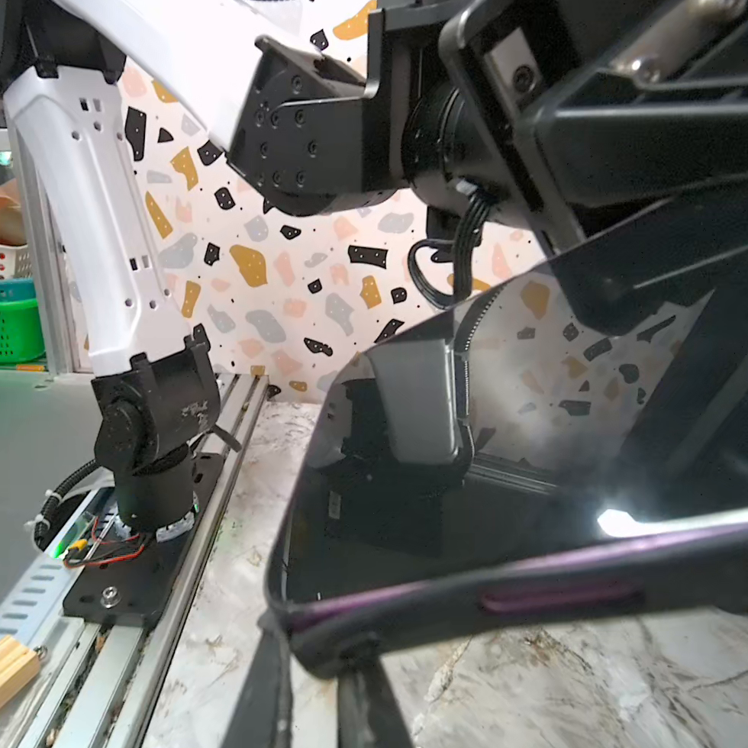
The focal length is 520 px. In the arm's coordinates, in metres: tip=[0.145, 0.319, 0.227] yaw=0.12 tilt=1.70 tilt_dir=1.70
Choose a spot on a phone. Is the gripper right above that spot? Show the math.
Phone: pixel (747, 415)
Where the gripper would land: below the image
Offset right in the image ≈ 0.048 m
Offset up in the image ≈ -0.017 m (measured parallel to the ground, though from here the point appears above the landing spot)
Image right, in the arm's axes = (cos(yaw), sin(yaw)) = (cos(0.12), sin(0.12)) = (0.993, 0.120)
Image up, in the arm's axes = (-sin(yaw), cos(yaw)) = (-0.120, 0.993)
Move = offset right × image right + offset up × image up = 0.048 × (0.993, 0.120) + (-0.017) × (-0.120, 0.993) = (0.050, -0.011) m
New position = tip + move = (0.145, 0.319) + (0.050, -0.011) = (0.195, 0.308) m
Length of the move = √(0.050² + (-0.011)²) = 0.051 m
Lined up (within 0.02 m)? 0.051 ≥ 0.02, so no
